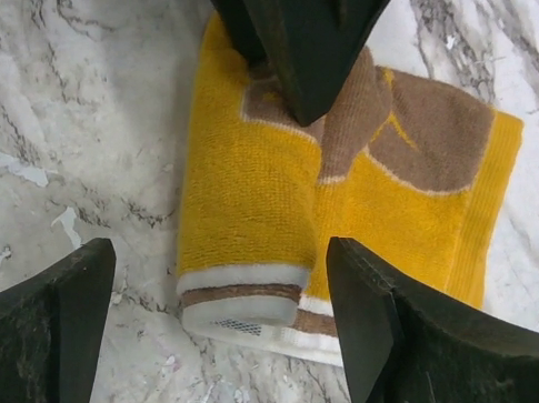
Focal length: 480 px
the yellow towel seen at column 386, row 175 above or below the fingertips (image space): Above.
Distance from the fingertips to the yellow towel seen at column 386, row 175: 0.104 m.
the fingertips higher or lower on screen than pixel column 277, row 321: Higher.
